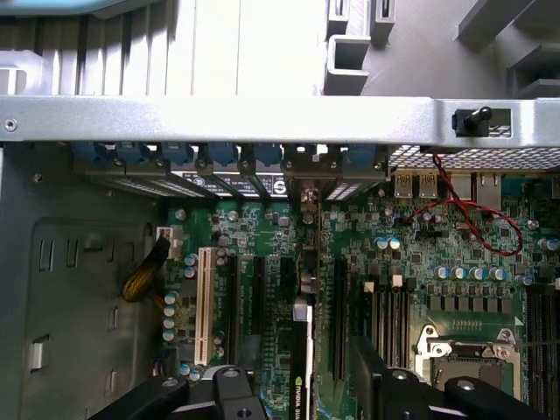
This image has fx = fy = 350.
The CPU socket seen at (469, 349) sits 254 millimetres from the camera.
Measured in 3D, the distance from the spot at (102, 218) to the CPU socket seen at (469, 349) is 269 millimetres.
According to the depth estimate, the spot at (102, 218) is 196 millimetres from the camera.
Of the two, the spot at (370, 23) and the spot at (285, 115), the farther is the spot at (370, 23).
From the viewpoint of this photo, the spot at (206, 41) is 300 millimetres away.
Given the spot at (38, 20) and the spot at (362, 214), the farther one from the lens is the spot at (38, 20).
